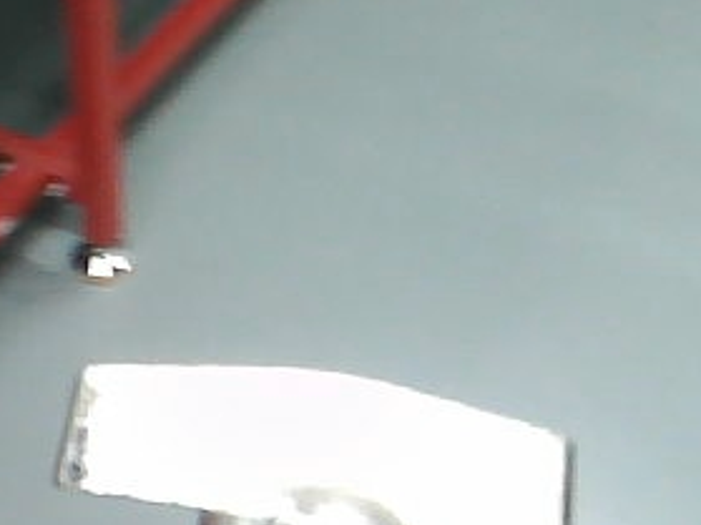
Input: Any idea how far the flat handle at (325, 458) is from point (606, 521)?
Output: 121.2cm
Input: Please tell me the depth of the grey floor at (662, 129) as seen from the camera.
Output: 185.9cm
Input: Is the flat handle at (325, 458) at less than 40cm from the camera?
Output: Yes
